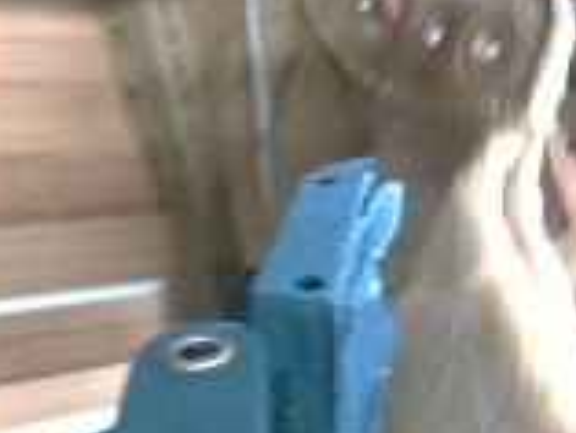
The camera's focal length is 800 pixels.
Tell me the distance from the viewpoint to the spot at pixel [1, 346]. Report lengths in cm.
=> 39 cm
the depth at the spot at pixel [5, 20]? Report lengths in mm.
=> 249 mm
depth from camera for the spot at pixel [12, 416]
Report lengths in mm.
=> 375 mm
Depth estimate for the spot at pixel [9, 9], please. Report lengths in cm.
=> 25 cm
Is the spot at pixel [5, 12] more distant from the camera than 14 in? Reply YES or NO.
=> NO
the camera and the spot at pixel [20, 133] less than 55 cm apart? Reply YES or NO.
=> YES
